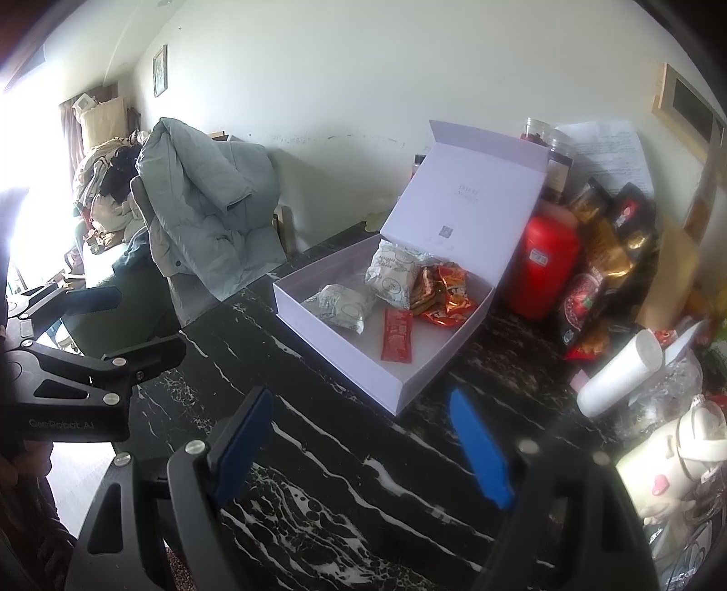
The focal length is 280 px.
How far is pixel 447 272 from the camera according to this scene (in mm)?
375

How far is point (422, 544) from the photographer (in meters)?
0.184

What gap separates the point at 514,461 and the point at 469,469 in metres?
0.214

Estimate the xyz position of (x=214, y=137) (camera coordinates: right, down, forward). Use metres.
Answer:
(-0.652, -0.792, 0.935)

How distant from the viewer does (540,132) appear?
358 millimetres

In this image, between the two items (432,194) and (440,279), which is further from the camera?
(432,194)

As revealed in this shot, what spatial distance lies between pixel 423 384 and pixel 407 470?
10.0cm

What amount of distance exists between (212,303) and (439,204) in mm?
714

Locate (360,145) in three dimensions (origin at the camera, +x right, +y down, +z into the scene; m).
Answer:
(-0.003, -0.464, 0.665)

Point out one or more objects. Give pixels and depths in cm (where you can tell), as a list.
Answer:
- white figurine [667,472]
- open white box [338,362]: 32.5 cm

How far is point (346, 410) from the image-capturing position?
0.293 meters

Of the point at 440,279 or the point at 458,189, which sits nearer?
the point at 440,279

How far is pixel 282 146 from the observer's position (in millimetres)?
823

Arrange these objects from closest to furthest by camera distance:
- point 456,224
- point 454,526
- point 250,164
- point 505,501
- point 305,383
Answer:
1. point 505,501
2. point 454,526
3. point 305,383
4. point 456,224
5. point 250,164

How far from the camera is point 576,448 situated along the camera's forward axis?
0.780ft

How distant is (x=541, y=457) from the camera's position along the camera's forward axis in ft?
0.215

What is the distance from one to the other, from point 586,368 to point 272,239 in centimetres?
100.2

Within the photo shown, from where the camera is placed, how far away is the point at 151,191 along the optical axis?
588mm
